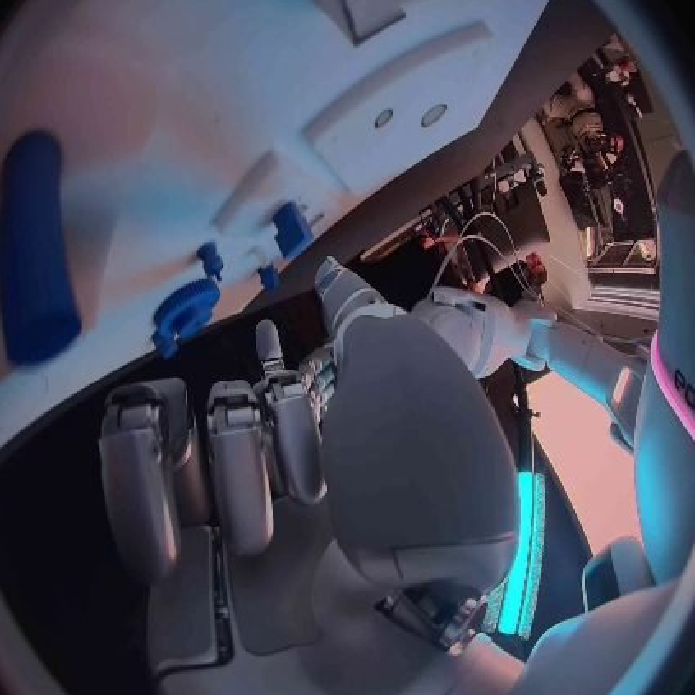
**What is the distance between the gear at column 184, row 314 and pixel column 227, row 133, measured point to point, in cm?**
Approximately 13.9 cm.

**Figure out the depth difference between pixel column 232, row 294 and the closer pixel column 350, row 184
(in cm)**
Approximately 7.6 cm.

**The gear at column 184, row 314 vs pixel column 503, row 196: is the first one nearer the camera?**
Yes.

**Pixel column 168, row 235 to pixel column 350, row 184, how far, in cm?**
Approximately 14.2 cm.

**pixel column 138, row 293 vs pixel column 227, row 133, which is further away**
Pixel column 138, row 293.

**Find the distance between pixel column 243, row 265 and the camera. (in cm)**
Approximately 19.6 cm.

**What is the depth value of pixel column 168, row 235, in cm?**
Approximately 8.6 cm.

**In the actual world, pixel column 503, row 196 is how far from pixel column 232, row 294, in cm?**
Approximately 151.3 cm.

